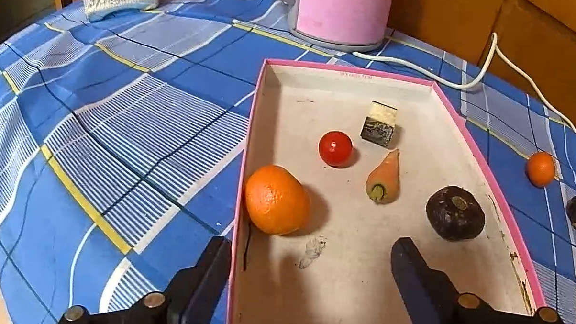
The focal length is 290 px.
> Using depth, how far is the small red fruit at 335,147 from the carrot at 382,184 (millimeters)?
Estimated: 44 millimeters.
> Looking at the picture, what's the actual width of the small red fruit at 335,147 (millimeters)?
About 25 millimeters.
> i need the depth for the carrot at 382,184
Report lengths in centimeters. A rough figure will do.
Depth: 19 centimeters.
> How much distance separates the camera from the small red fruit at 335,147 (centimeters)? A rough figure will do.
It's 21 centimeters away.
